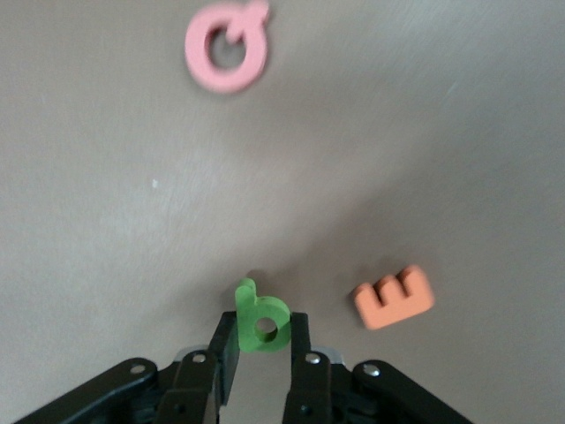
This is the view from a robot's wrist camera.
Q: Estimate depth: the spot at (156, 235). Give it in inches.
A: roughly 6.3 in
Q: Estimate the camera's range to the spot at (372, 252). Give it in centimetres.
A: roughly 16.0 cm
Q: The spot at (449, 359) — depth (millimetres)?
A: roughly 170 mm
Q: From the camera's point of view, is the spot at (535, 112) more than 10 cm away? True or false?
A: true
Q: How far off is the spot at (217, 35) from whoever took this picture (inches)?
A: roughly 5.6 in
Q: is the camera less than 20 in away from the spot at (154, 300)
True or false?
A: true
